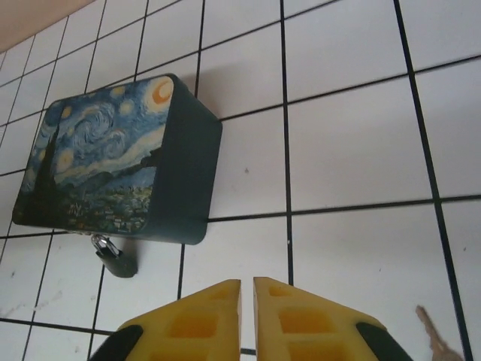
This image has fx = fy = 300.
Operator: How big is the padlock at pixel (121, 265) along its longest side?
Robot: Approximately 5.0 cm.
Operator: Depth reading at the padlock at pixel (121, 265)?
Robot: Approximately 26.7 cm.
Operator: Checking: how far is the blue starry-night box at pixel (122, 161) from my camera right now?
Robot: Approximately 22.6 cm.
